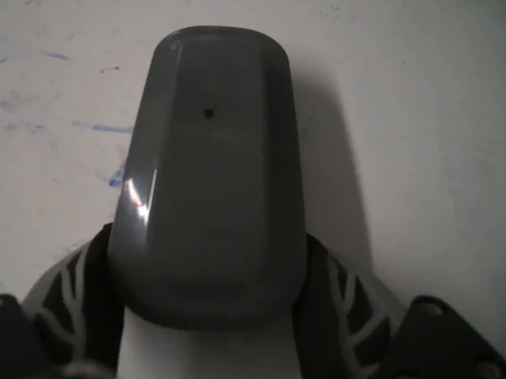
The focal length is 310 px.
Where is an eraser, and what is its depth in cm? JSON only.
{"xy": [206, 182], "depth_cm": 9.7}
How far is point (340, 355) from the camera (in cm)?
6.5
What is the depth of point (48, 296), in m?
0.075
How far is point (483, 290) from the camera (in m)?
0.110
